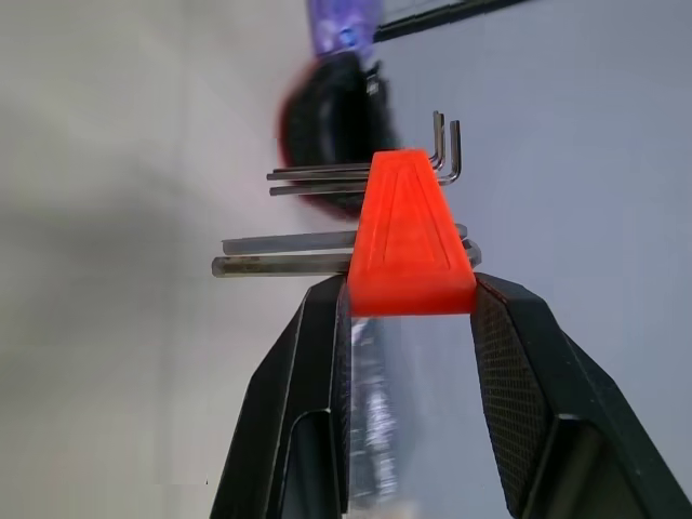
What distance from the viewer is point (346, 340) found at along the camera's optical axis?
8.1cm

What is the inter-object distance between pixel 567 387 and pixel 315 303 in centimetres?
4.3

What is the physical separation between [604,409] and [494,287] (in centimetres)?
3.0

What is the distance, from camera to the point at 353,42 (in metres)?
0.455

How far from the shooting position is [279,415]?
61 mm

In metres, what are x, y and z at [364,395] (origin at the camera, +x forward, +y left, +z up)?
(0.420, -0.024, -0.135)

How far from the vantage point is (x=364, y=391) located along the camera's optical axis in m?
0.421

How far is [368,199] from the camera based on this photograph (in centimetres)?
11.6

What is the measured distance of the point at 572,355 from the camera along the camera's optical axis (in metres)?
0.065

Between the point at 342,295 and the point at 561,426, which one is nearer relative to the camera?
the point at 561,426

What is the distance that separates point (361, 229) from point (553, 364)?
2.19 inches

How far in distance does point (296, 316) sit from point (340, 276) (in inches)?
0.76

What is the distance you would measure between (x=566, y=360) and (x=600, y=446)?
0.49 inches

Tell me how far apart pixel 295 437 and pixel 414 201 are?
73 mm

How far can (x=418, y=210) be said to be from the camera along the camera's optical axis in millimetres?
112

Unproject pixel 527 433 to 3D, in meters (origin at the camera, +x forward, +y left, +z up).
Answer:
(0.064, -0.028, -0.027)

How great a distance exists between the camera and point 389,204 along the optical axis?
0.373ft

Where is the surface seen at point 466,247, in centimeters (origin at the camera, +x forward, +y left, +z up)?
(11.5, -3.4, 0.3)

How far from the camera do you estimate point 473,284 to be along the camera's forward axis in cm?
9.1

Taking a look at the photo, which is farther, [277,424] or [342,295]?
[342,295]
